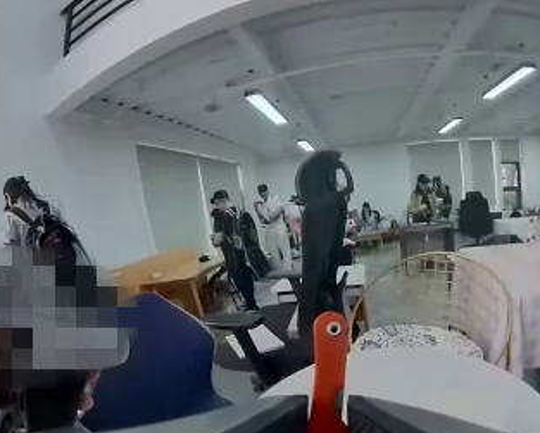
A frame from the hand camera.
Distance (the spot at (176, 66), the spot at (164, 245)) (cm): 231
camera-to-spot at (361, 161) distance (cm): 505
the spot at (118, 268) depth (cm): 295
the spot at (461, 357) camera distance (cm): 34
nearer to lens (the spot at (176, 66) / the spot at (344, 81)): spot at (176, 66)
